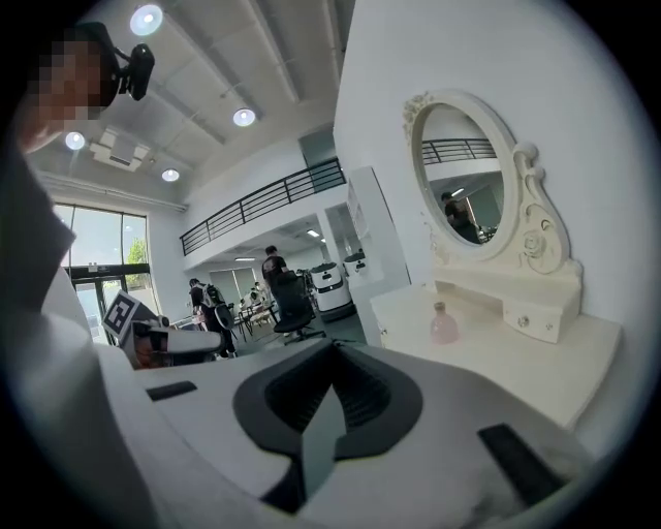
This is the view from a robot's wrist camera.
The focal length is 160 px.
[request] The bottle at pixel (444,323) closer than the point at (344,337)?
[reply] yes
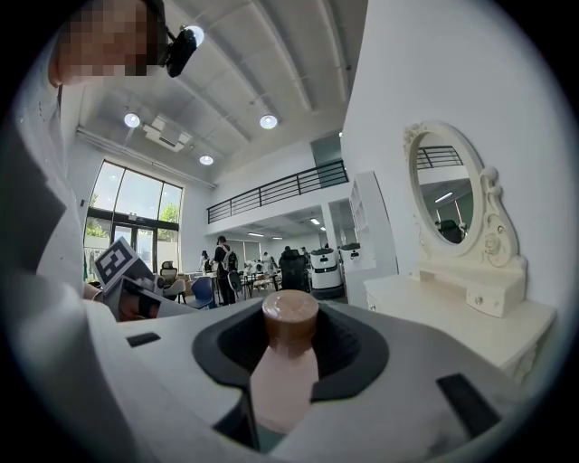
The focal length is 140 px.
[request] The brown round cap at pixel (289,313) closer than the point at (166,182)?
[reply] yes
